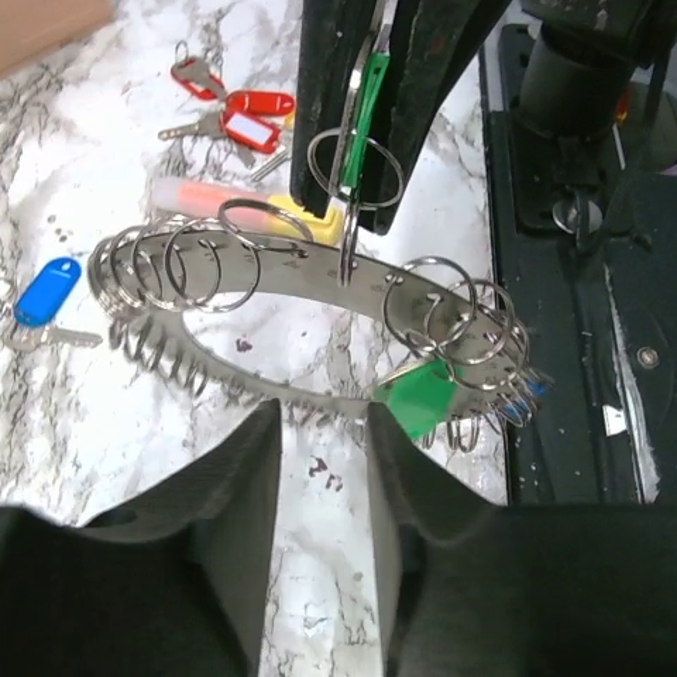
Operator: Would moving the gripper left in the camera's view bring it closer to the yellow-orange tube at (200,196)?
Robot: yes
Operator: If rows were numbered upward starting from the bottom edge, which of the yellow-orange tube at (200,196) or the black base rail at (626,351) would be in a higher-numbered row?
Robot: the yellow-orange tube
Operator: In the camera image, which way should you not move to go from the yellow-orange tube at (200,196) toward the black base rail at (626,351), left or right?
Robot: left
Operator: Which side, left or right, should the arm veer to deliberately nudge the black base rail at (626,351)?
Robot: right
